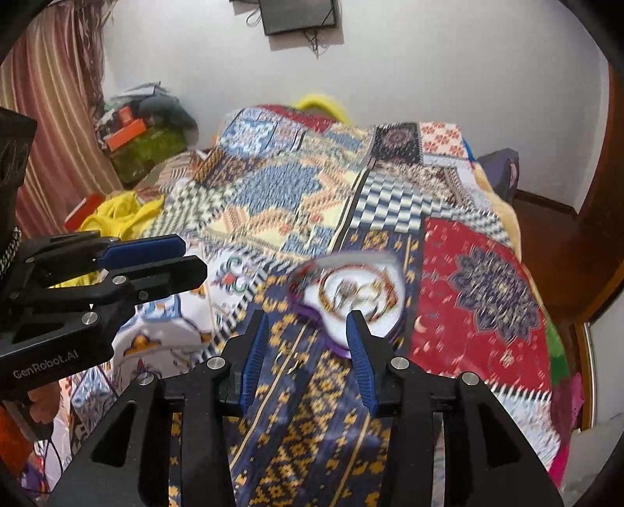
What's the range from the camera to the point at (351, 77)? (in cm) around 104.8 cm
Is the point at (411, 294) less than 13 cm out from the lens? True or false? false
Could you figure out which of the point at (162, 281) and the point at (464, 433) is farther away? the point at (162, 281)
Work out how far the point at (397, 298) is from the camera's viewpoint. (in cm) around 17.8 cm
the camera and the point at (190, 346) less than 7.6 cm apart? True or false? false
